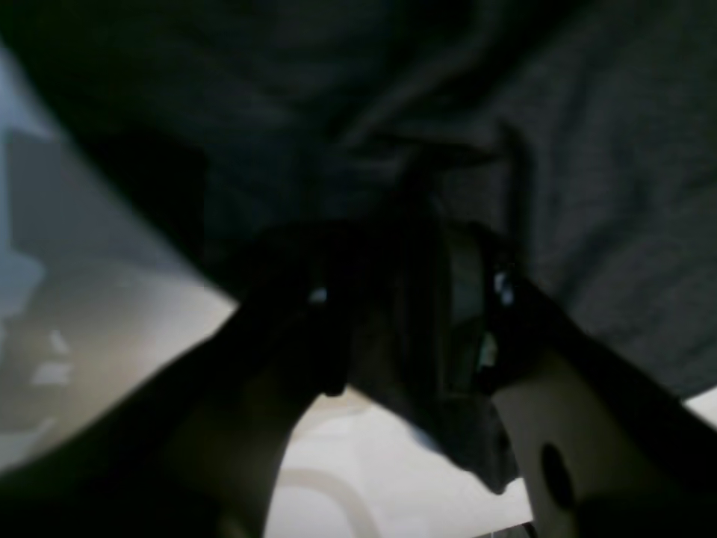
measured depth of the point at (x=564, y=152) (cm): 13.2
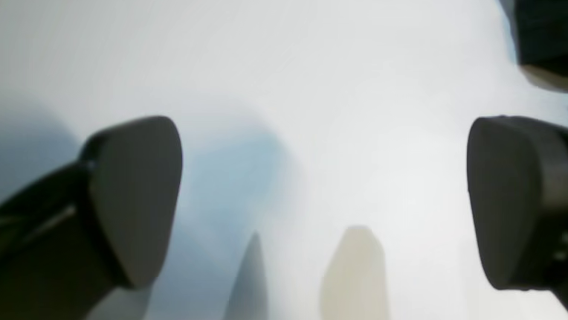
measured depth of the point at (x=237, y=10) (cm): 21.3
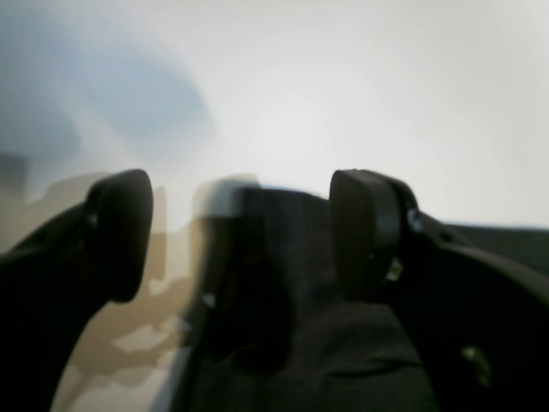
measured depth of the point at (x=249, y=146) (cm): 15.5
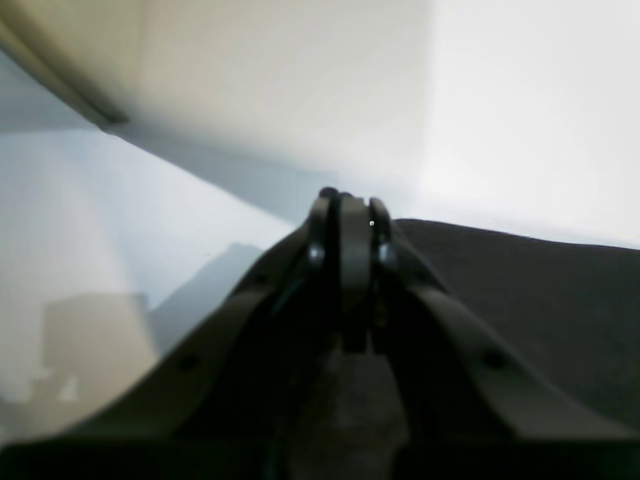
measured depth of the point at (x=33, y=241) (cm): 21.5
